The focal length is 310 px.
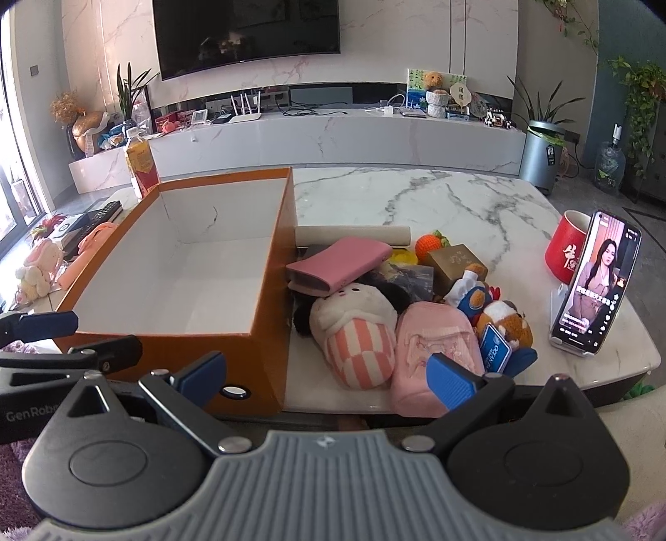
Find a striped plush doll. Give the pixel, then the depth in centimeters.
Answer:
(357, 333), 25.8 centimeters

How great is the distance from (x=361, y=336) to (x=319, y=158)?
1.76 m

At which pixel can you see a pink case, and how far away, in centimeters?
(337, 266), 31.3 centimeters

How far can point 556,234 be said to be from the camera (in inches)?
14.77

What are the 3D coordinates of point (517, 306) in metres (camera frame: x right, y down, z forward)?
(0.248, 0.035, 0.353)

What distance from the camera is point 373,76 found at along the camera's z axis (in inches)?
65.24

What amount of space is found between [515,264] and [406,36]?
181.9 cm

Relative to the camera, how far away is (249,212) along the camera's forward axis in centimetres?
44.9

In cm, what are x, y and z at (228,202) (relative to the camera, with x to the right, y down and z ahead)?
(-14.8, -11.6, 43.8)

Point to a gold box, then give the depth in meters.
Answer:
(456, 259), 0.357 meters

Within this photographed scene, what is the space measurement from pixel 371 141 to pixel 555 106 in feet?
4.44

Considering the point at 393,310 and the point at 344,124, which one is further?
the point at 344,124

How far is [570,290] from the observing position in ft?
0.89

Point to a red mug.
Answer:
(568, 246)

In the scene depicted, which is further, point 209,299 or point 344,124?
point 344,124

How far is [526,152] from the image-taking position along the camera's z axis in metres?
1.52

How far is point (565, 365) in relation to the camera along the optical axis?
0.908 feet

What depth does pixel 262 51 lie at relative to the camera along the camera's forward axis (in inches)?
59.15

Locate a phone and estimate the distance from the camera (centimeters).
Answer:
(595, 286), 25.0 centimeters

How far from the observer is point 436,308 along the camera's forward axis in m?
0.30

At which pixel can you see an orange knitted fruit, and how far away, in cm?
(431, 244), 39.6 cm

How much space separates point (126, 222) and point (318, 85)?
186.8 cm

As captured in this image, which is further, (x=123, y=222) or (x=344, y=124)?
(x=344, y=124)
